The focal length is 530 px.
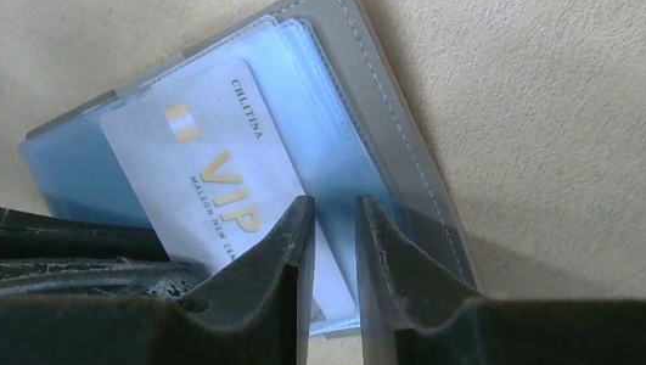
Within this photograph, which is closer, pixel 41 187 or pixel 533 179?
pixel 533 179

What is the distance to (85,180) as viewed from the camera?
18.7 cm

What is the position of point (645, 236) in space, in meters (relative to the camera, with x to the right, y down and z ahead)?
(0.077, 0.013, 0.123)

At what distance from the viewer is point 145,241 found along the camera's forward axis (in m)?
0.176

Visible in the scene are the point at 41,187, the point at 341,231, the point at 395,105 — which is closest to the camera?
the point at 395,105

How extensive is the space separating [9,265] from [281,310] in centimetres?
11.0

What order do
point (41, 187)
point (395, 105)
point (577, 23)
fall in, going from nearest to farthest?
point (577, 23)
point (395, 105)
point (41, 187)

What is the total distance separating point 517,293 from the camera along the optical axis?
0.144m

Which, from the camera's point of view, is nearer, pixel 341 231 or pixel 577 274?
pixel 577 274

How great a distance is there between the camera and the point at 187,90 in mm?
152

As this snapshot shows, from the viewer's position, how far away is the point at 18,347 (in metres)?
0.034

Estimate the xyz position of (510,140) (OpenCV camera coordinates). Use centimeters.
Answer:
(4.7, -1.0, 13.0)

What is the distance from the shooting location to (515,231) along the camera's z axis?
13.8cm

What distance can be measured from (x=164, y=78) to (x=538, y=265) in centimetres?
11.6

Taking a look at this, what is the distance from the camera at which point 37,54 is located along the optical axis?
20.2cm

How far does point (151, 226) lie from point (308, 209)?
0.246 ft

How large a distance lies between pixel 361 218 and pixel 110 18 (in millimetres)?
116

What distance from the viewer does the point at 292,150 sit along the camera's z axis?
148mm

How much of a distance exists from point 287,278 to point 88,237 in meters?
0.106

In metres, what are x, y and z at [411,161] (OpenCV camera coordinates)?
(0.023, -0.006, 0.138)

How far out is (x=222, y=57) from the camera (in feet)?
0.473

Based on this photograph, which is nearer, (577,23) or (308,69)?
(577,23)
